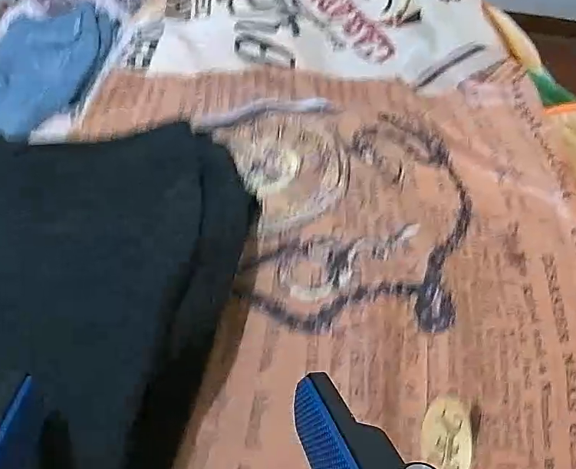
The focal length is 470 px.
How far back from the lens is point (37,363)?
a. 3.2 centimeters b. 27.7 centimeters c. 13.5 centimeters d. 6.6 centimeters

c. 13.5 centimeters

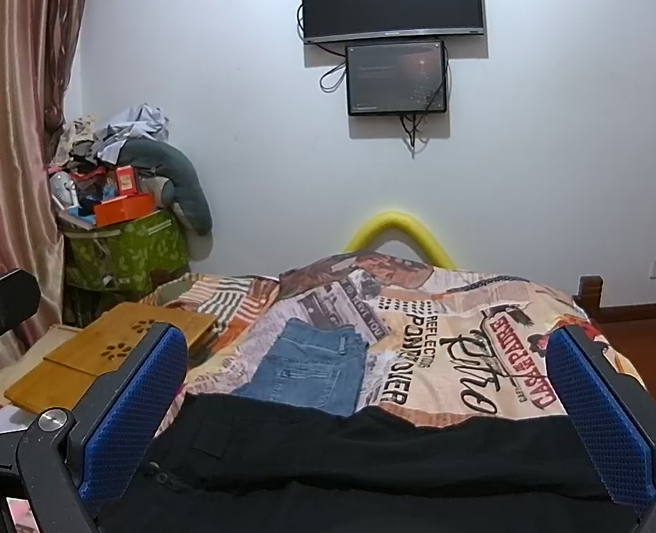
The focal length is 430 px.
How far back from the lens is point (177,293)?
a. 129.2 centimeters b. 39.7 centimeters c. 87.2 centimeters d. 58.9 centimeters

a. 129.2 centimeters

